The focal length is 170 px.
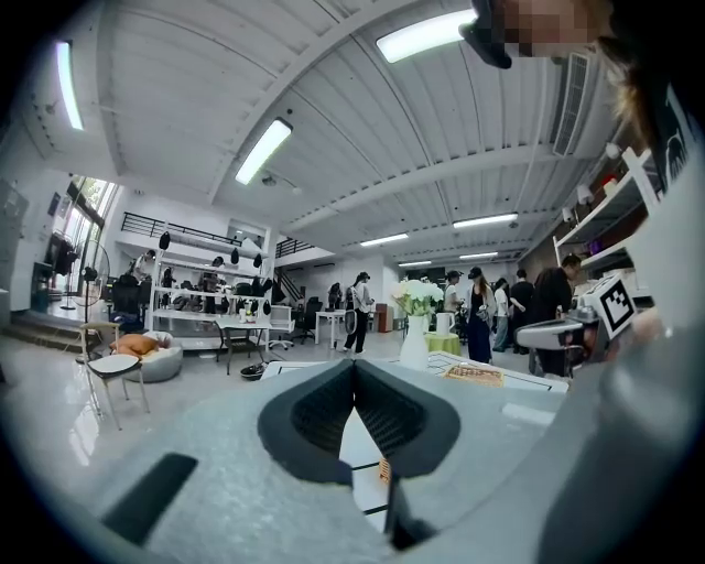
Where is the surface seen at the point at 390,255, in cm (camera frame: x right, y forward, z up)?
(132.5, 553.0, 77.3)

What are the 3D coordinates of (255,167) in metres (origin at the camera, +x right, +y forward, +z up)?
(-1.156, 1.595, 1.313)

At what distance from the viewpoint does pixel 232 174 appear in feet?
6.775

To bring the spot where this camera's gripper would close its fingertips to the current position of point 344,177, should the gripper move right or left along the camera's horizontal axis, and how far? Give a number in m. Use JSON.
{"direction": "left", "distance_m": 0.126}

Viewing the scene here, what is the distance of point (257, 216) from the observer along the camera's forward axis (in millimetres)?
3285

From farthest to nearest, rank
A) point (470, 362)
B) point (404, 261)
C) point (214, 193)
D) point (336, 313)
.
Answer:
point (404, 261) → point (336, 313) → point (214, 193) → point (470, 362)

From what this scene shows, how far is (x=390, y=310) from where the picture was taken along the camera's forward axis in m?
5.547

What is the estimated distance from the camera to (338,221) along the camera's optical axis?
12.552 feet

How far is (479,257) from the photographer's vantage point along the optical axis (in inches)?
179.19

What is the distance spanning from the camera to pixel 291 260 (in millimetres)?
5565

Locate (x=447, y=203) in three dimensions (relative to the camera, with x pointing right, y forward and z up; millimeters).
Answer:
(1865, 2789, 1446)

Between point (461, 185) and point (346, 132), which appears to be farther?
point (461, 185)

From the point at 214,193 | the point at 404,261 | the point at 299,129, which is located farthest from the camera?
the point at 404,261

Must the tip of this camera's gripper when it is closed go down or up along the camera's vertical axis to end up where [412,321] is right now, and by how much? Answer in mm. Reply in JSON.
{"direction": "down", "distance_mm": 99}

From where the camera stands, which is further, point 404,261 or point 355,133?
point 404,261

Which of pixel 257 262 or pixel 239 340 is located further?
pixel 257 262

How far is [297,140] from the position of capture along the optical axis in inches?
64.73

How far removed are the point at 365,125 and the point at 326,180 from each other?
3.704ft

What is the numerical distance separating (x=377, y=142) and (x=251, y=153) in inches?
58.00

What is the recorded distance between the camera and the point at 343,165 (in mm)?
2116

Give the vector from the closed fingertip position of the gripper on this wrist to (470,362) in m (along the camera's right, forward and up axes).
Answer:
(0.490, 0.447, -0.305)

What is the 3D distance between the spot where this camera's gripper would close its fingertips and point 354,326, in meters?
3.106

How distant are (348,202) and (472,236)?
3573 mm

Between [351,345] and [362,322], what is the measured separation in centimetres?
56.2

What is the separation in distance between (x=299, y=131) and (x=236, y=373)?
3.199 metres

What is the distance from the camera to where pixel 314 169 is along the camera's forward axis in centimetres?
218.0

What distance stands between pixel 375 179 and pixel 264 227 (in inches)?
102.57
